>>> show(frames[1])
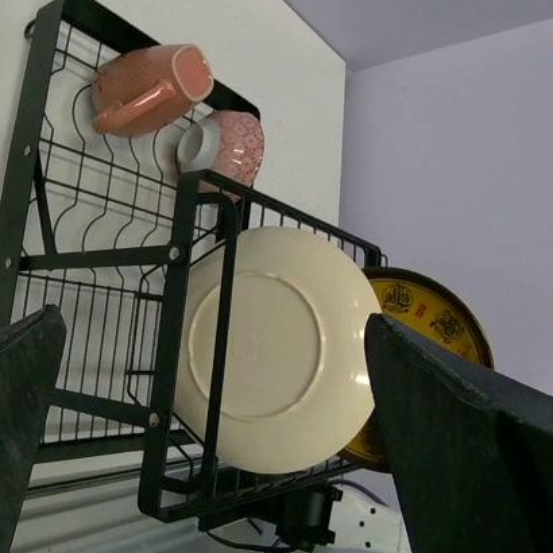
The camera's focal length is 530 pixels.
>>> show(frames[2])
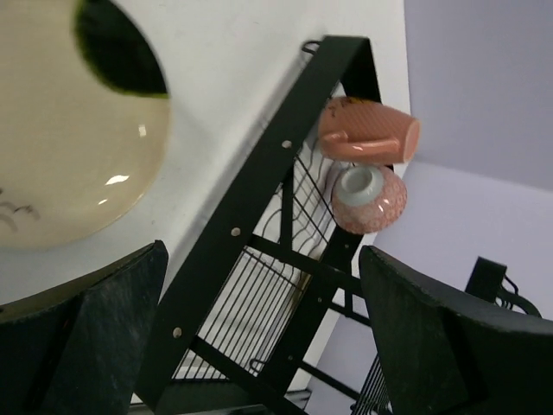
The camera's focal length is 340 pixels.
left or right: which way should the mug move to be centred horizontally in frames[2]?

left

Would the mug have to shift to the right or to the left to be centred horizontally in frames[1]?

right

